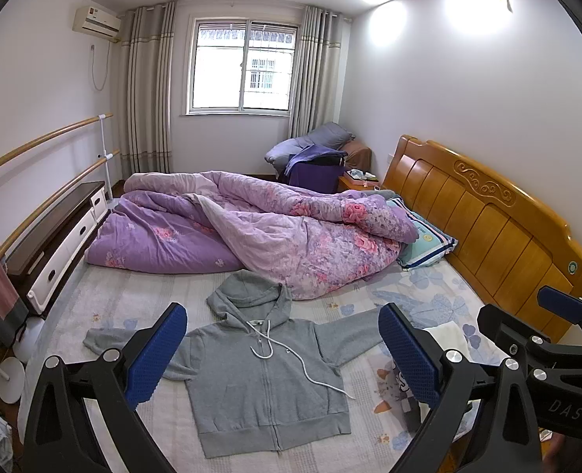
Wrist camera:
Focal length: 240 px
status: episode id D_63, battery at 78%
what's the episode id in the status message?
it's D_63
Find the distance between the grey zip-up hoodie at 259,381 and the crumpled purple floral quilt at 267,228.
About 65.8 cm apart.
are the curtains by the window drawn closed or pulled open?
pulled open
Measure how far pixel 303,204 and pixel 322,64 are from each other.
Estimated: 260.3 cm.
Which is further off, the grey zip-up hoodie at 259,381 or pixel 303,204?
Pixel 303,204 is more distant.
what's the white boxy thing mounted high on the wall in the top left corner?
it's a wall-mounted air conditioner.
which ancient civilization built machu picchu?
machu picchu was built by the inca.
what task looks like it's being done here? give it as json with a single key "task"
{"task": "folding clothes on a bed"}
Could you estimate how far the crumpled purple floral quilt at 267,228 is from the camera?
That's 108.8 cm.
